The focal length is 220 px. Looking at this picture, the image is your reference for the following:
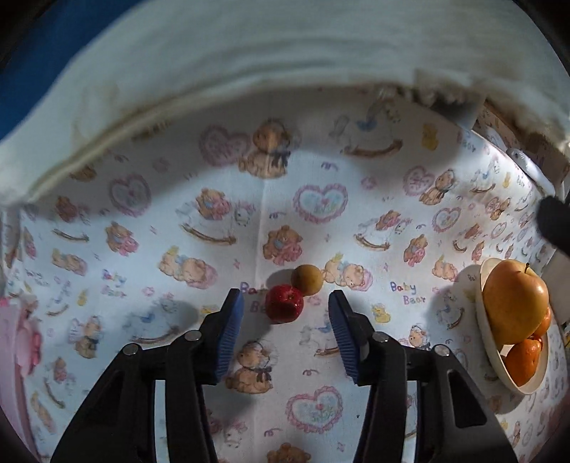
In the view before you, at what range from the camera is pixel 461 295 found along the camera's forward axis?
177 millimetres

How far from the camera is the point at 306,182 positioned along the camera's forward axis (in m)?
0.13

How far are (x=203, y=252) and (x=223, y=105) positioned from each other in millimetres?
106

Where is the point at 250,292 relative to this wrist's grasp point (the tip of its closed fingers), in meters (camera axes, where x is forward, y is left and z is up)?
(0.030, 0.025, -0.007)

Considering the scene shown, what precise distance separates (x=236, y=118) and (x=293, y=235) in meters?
0.09

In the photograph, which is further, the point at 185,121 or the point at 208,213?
the point at 208,213

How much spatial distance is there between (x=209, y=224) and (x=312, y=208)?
7.2cm

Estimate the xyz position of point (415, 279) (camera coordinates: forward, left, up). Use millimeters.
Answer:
(187, -131, -41)

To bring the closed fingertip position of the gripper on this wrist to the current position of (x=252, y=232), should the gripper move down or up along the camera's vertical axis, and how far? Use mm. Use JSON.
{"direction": "up", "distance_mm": 39}

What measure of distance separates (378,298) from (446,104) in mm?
176

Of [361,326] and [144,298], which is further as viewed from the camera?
[144,298]

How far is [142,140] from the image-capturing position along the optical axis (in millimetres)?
99

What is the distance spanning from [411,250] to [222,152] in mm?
184

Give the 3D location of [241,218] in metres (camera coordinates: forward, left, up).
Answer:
(0.147, 0.029, 0.013)

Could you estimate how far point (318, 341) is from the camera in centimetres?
14.0

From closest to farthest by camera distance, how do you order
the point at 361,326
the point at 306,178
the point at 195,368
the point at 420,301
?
the point at 195,368, the point at 361,326, the point at 306,178, the point at 420,301

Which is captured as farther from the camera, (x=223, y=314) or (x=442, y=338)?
(x=442, y=338)

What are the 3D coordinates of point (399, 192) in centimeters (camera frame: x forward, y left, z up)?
(13.9, -8.3, 3.3)

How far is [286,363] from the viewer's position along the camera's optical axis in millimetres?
126

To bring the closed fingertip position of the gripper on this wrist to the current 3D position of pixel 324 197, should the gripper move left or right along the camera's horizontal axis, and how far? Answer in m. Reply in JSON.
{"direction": "right", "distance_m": 0.027}

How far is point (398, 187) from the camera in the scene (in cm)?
13.6

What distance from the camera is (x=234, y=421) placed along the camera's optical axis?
0.306 feet

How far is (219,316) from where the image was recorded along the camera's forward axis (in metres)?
0.09

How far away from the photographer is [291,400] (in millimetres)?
108

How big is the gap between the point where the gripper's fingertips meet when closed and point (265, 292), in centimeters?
3.6

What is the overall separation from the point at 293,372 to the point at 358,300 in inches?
3.12

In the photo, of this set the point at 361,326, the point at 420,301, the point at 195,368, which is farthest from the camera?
the point at 420,301
